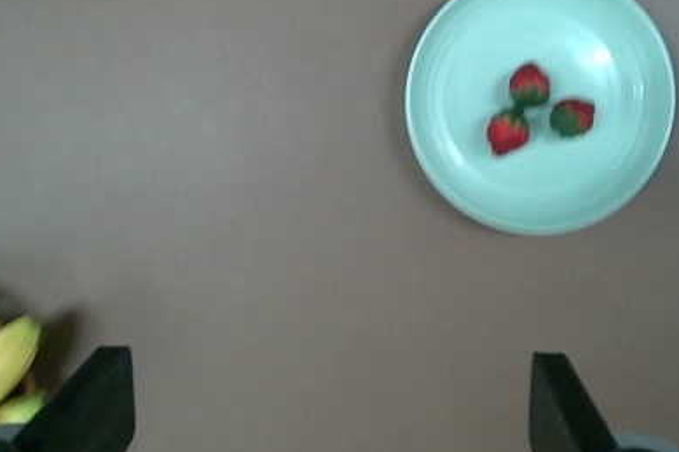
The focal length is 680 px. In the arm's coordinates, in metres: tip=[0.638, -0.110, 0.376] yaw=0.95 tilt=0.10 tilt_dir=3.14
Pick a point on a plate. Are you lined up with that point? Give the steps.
Plate: pixel (562, 18)
Where the gripper would land: (392, 211)
Gap right in the image ~ 0.134 m
Gap up in the image ~ 0.148 m
Image right, in the arm's axes = (cos(yaw), sin(yaw)) = (cos(0.95), sin(0.95)) = (0.582, 0.813)
Image up, in the arm's axes = (-sin(yaw), cos(yaw)) = (-0.813, 0.582)
Move = gap right * image right + gap up * image up = 0.134 * (0.582, 0.813) + 0.148 * (-0.813, 0.582) = (-0.042, 0.195) m
Target = tip + move = (0.638, -0.110) + (-0.042, 0.195) = (0.596, 0.085) m
Distance to move = sqrt((-0.042)**2 + 0.195**2) = 0.199 m
Lined up (within 0.02 m)? 0.199 >= 0.02, so no
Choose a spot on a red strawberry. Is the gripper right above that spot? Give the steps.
Red strawberry: pixel (573, 114)
Where the gripper would land: (392, 211)
Gap right in the image ~ 0.135 m
Gap up in the image ~ 0.073 m
Image right, in the arm's axes = (cos(yaw), sin(yaw)) = (cos(0.95), sin(0.95)) = (0.582, 0.813)
Image up, in the arm's axes = (-sin(yaw), cos(yaw)) = (-0.813, 0.582)
Move = gap right * image right + gap up * image up = 0.135 * (0.582, 0.813) + 0.073 * (-0.813, 0.582) = (0.019, 0.152) m
Target = tip + move = (0.638, -0.110) + (0.019, 0.152) = (0.657, 0.042) m
Distance to move = sqrt(0.019**2 + 0.152**2) = 0.153 m
Lined up (within 0.02 m)? 0.153 >= 0.02, so no
